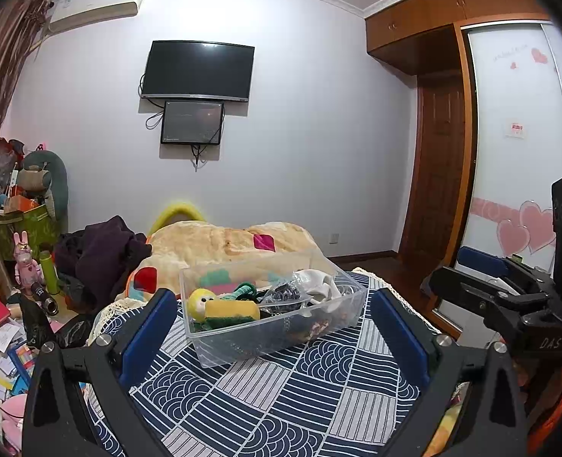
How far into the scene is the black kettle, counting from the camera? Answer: The camera can't see the black kettle from here.
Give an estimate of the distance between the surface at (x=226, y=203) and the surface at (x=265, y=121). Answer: 0.66 meters
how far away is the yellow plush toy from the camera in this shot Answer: 0.31 meters
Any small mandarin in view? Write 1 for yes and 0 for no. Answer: 0
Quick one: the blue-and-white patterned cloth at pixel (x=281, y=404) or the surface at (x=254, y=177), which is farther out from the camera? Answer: the surface at (x=254, y=177)
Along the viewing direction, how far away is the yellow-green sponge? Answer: 0.27 meters
